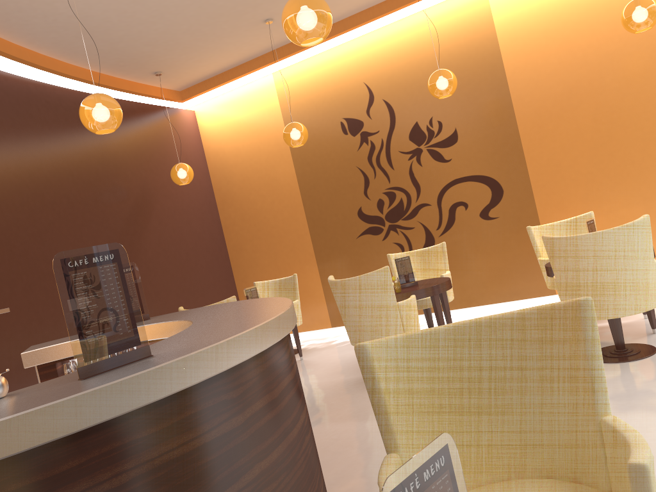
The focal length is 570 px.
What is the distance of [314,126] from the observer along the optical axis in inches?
314

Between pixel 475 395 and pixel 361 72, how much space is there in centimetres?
632

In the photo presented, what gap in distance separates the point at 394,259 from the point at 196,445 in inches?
170

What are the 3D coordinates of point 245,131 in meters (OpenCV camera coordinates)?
(-1.24, -1.71, 8.51)

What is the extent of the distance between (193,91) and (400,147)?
3.21 meters

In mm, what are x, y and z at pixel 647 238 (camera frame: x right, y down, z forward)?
(2247, -52, 3989)

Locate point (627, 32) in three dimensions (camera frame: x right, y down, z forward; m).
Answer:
(3.22, -2.29, 6.10)

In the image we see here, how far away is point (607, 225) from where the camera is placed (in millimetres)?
6414

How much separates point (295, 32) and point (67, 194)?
4.18 metres

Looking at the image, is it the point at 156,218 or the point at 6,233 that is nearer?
the point at 6,233

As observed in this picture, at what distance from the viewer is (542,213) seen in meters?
6.72

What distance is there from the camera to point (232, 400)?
79.1 inches

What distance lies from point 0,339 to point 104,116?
2.36 metres

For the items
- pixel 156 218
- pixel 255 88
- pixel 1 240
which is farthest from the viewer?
pixel 255 88

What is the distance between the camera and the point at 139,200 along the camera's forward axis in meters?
7.46

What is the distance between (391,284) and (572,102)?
330 centimetres

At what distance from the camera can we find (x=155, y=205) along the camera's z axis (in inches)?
304

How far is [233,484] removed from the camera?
6.35 ft

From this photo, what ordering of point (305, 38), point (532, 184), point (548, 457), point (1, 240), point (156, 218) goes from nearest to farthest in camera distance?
point (548, 457) < point (305, 38) < point (1, 240) < point (532, 184) < point (156, 218)

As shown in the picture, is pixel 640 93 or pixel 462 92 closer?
pixel 640 93

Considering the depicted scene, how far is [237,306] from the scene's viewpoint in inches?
128

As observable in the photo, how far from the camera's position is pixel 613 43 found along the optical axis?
618 cm
